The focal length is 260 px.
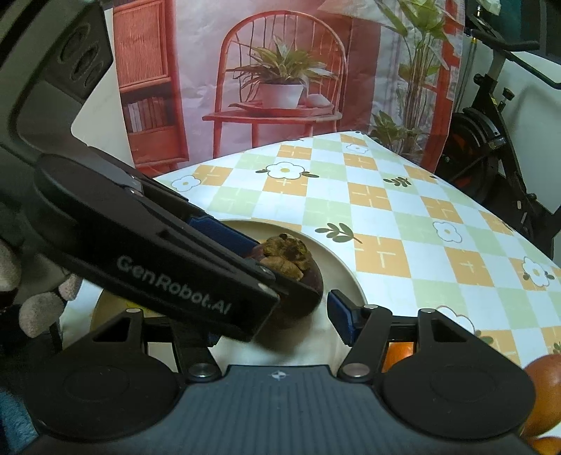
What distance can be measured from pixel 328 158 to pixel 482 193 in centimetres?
86.3

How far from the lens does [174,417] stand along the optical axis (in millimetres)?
39

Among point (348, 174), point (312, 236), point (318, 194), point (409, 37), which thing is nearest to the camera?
point (312, 236)

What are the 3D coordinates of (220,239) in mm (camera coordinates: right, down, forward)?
(-38, 6, 169)

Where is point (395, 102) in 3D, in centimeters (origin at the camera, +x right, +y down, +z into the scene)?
(41.9, -46.0, 78.5)

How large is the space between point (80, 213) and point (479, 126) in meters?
1.18

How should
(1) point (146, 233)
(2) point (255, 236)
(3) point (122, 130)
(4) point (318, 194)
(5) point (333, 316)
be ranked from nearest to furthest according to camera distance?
(1) point (146, 233) < (5) point (333, 316) < (2) point (255, 236) < (4) point (318, 194) < (3) point (122, 130)

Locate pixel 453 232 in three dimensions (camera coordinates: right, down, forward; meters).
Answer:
(0.213, 0.002, 0.268)

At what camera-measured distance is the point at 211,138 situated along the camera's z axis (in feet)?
2.60

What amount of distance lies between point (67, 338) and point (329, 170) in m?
0.38

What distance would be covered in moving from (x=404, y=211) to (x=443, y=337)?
0.26 metres

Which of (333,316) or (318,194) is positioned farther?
(318,194)

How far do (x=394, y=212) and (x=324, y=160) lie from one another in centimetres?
15.0

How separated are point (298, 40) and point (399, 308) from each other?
30.18 inches

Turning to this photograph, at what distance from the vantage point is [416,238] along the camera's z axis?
0.26m

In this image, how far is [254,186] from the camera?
0.33 meters

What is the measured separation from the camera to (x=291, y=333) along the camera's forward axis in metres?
0.17

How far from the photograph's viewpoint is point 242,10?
1.773 ft

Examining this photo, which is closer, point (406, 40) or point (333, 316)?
point (333, 316)

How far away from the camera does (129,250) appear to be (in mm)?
56

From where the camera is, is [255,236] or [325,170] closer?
[255,236]

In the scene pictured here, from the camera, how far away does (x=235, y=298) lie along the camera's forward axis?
73mm

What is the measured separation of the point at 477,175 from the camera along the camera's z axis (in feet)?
2.71
